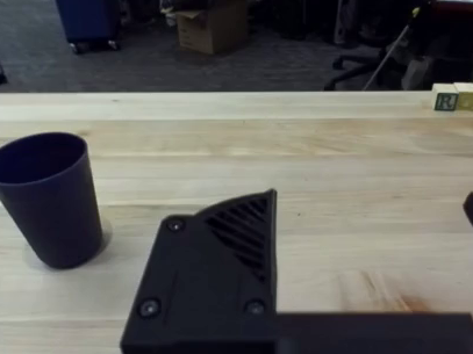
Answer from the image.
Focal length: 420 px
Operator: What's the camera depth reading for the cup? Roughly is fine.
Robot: The cup sits 32 cm from the camera.
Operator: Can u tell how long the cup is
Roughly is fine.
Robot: Taking its longest dimension, the cup measures about 12 cm.
